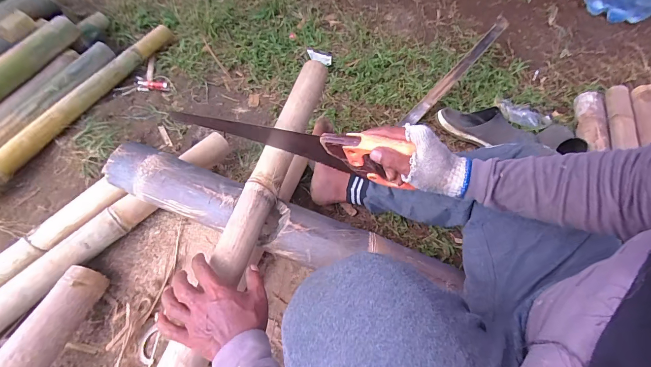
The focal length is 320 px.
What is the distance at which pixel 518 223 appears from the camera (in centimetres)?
46.1

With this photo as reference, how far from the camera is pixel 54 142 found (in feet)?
2.65

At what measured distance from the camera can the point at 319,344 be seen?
0.627 ft

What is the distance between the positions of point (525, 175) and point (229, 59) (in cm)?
93.5

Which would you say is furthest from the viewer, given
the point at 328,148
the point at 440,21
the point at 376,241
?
the point at 440,21

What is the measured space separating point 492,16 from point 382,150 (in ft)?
3.80

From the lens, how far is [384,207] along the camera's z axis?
25.14 inches

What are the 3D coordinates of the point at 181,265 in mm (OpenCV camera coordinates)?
(-300, 171, 657)

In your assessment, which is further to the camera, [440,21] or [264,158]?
[440,21]

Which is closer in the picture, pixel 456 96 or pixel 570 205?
pixel 570 205

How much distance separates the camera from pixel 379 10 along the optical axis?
47.51 inches

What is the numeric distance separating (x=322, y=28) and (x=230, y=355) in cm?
108.4

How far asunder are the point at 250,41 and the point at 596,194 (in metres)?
1.04

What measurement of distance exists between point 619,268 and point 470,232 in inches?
11.13

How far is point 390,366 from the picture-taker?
17.3 centimetres

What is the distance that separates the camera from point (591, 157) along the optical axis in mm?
372

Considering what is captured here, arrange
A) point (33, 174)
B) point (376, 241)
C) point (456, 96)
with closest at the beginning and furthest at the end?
point (376, 241) < point (33, 174) < point (456, 96)

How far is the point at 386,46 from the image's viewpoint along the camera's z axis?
1.10 meters

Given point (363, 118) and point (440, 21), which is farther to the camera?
point (440, 21)

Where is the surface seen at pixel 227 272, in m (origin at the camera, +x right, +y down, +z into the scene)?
(-0.145, 0.130, 0.465)

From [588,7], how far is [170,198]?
1.66m

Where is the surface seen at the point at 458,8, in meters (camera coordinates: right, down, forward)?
(0.525, -0.691, 1.247)

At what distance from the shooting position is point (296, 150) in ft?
1.79
